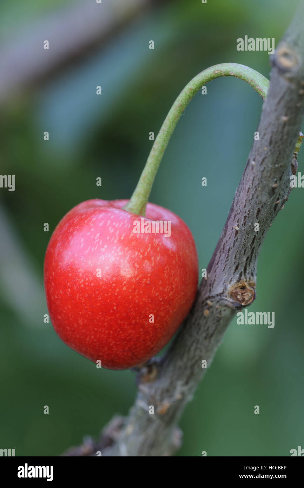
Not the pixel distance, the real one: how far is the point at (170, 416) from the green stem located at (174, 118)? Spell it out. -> Fifty millimetres
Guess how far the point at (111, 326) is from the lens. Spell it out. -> Ninety-seven millimetres
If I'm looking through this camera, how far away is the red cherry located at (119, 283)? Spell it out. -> Ninety-four millimetres
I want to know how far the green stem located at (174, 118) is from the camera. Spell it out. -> Ninety-three millimetres
